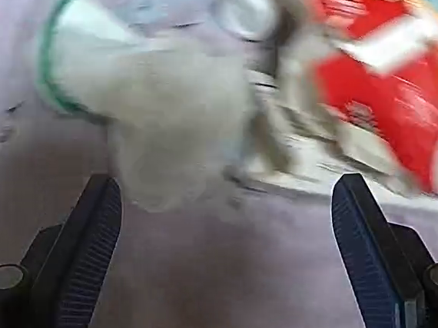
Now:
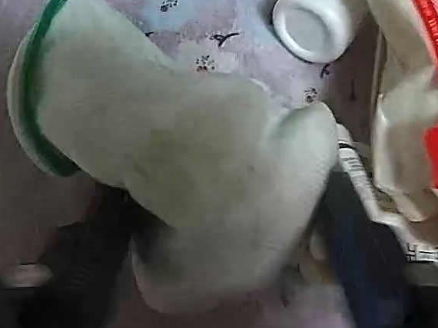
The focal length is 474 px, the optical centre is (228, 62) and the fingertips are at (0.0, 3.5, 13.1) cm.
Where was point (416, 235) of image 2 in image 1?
[330, 153]
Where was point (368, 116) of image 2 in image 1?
[279, 65]
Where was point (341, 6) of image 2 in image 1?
out of view
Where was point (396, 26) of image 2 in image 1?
[296, 1]
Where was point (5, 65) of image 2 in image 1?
[31, 48]
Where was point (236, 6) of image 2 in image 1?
[195, 5]
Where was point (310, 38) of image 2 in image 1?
[248, 21]
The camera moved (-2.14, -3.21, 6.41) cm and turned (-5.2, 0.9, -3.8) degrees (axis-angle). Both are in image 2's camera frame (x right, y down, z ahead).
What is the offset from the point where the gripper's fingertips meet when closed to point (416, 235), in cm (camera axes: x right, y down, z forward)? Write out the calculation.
In image 1: (330, 153)
Lens distortion: too large to triangulate
Depth by eye ≈ 14.0 cm
Right of the camera ≈ 6.2 cm
Down from the camera ≈ 5.7 cm
Offset = (right, down, depth) - fingertips = (6.2, 5.7, 14.0) - (0.0, 3.5, 13.1) = (6.2, 2.2, 0.9) cm
Between the fingers? no
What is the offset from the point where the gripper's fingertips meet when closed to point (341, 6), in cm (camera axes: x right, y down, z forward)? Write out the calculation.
In image 1: out of view, so can't triangulate
Depth by eye ≈ 15.8 cm
Right of the camera = (x - centre x) · depth / focal length = (341 - 228) · 15.8 / 474 = 3.8 cm
Down from the camera = (y - centre y) · depth / focal length = (6 - 62) · 15.8 / 474 = -1.9 cm
Offset = (right, down, depth) - fingertips = (3.8, -1.9, 15.8) - (0.0, 3.5, 13.1) = (3.8, -5.4, 2.7) cm
Between the fingers? no
